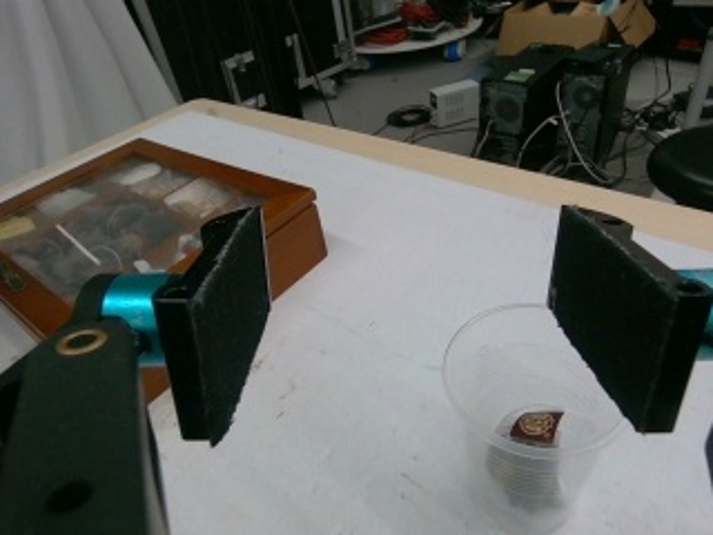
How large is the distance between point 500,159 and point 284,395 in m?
1.53

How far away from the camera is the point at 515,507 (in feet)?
0.70

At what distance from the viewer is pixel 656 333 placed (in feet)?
0.24

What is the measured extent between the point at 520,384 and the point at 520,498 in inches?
2.02

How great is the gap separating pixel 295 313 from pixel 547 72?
147.8cm

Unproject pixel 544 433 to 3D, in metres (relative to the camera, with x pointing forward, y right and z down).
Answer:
(0.212, 0.083, 0.074)

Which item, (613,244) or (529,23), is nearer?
(613,244)

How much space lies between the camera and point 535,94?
1.52 m

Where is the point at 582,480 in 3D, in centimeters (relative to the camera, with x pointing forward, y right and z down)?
(18.4, 8.8, 8.2)

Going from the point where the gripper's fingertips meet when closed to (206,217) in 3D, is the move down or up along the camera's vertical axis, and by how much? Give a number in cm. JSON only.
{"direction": "up", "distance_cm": 4.6}

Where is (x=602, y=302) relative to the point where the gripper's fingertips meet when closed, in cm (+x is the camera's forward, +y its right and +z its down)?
(-2.4, 3.3, 0.0)

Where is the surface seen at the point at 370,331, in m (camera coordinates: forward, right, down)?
(0.335, 0.010, 0.044)

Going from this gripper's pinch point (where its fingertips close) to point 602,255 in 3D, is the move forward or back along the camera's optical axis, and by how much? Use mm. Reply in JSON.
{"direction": "back", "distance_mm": 25}

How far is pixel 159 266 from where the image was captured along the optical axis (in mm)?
348

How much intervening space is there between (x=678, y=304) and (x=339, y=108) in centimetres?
259.1

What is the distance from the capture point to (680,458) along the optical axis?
236 mm

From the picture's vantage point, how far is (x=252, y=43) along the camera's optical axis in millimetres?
1498

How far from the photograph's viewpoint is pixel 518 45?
2.37 m

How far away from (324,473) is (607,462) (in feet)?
0.48

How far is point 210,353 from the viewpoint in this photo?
78 mm

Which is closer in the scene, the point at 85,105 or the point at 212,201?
the point at 212,201

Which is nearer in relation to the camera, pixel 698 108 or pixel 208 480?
pixel 208 480

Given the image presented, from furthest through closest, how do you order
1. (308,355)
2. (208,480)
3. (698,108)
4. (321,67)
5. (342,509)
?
(321,67) → (698,108) → (308,355) → (208,480) → (342,509)

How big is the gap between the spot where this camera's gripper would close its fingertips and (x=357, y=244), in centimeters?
30.4

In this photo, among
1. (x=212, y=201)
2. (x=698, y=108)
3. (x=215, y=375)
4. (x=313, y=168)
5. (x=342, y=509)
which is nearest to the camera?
(x=215, y=375)

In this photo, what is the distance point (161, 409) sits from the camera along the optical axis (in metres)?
0.31

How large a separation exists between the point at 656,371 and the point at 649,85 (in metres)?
2.47
